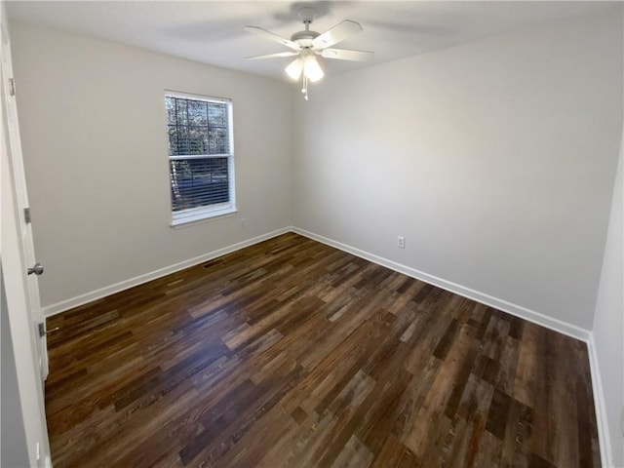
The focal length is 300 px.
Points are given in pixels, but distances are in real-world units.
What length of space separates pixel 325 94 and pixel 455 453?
382 centimetres

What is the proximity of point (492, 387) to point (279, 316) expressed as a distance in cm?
166

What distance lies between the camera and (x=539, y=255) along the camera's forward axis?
2.52 metres

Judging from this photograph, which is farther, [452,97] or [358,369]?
[452,97]

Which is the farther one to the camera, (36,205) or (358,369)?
(36,205)

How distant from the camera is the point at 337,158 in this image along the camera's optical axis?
13.0 ft

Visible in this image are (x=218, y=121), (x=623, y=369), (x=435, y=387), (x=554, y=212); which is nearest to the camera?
(x=623, y=369)

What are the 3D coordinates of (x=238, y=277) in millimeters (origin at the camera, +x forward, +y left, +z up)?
(3396, 837, -493)

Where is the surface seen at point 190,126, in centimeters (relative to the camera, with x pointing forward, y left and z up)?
(347, 141, 125)

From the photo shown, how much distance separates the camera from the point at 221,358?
2172mm

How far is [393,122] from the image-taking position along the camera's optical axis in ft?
10.8

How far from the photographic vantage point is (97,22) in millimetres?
2232

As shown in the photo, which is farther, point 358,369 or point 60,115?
point 60,115

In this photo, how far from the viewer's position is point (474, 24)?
2.23 m

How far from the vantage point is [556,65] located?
221cm

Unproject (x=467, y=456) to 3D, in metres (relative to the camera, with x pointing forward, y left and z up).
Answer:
(1.51, -0.79, -1.13)

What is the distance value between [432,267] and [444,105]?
165cm

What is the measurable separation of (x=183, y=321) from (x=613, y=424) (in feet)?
9.32

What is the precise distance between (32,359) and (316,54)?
7.70 ft

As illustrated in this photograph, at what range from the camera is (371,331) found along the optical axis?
2.48m

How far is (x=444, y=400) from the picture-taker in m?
1.83

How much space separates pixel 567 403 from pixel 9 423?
2.65 m

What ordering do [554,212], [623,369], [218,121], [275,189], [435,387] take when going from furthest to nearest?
1. [275,189]
2. [218,121]
3. [554,212]
4. [435,387]
5. [623,369]
